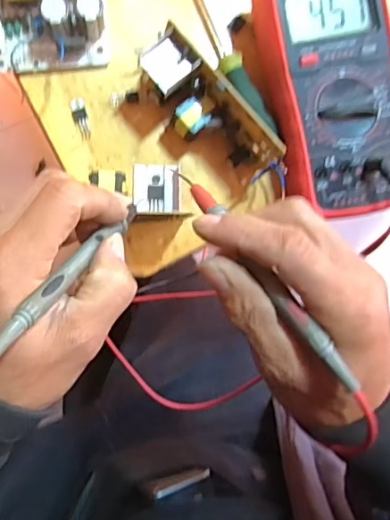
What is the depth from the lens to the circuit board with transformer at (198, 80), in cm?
36.6
